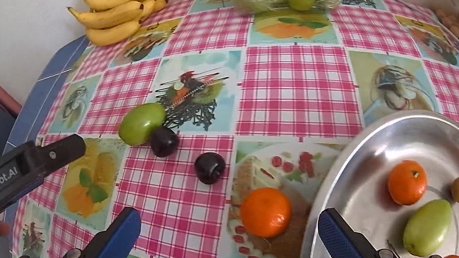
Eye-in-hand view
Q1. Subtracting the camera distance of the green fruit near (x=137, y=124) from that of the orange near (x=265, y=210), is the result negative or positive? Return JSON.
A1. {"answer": "negative"}

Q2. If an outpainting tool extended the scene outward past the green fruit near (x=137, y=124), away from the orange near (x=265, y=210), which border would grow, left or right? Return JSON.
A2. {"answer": "left"}

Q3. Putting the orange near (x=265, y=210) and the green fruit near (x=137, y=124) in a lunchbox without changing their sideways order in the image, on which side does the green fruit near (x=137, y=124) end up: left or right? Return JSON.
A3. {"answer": "left"}

